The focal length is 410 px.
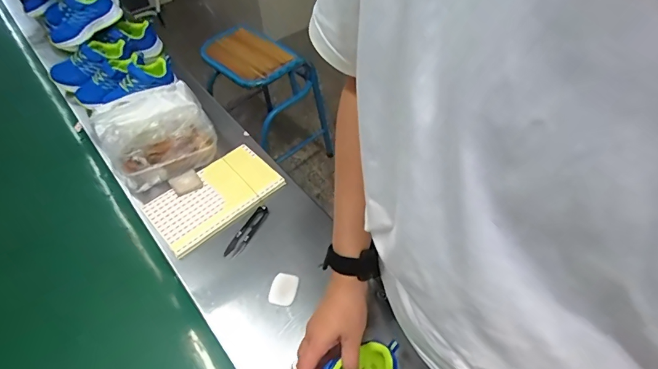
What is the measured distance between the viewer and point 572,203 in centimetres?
19.3

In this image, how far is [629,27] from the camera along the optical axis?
15.0 centimetres

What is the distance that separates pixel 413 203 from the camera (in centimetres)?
28.1

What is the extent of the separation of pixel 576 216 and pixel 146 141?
709 millimetres

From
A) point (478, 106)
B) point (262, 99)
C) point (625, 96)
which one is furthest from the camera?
point (262, 99)

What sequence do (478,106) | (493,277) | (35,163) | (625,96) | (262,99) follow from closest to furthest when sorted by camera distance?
1. (625,96)
2. (478,106)
3. (493,277)
4. (35,163)
5. (262,99)

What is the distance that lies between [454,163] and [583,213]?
69 mm

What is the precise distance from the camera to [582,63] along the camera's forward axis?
16.5cm

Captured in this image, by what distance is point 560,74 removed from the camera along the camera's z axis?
0.565ft

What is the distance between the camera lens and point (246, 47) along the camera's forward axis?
1460mm

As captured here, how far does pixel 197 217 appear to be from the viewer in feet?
2.192

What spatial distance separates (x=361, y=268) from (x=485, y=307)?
0.195 meters

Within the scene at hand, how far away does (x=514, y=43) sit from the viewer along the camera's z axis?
0.181 metres

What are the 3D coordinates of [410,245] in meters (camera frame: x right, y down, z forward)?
(0.059, 0.044, 0.300)

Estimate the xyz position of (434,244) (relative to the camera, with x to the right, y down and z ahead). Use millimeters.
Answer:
(71, 40, 277)

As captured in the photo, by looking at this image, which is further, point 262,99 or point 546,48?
point 262,99

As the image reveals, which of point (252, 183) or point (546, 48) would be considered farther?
point (252, 183)

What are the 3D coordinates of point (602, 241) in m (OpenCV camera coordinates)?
(0.127, 0.026, 0.192)

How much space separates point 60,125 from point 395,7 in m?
1.586

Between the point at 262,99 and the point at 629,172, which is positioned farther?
the point at 262,99

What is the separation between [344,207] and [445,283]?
0.617 feet

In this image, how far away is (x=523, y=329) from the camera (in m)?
0.268

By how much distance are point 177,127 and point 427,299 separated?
23.91 inches
